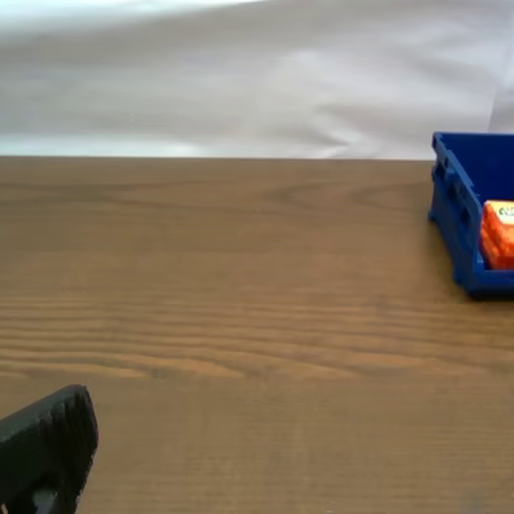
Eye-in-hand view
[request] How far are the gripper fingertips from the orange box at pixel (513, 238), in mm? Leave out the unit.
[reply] 326
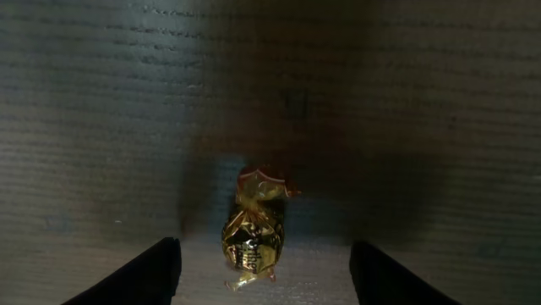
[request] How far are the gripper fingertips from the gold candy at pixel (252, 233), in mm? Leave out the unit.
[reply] 17
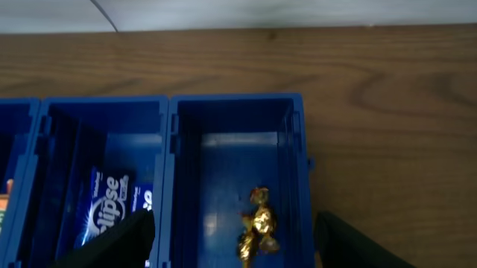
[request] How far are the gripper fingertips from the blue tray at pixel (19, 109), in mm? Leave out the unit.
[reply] 204
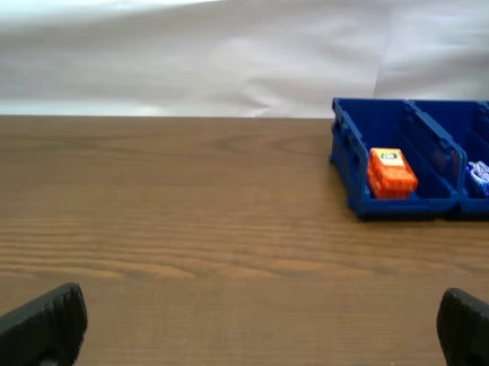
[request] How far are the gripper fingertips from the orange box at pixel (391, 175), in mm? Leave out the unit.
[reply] 326
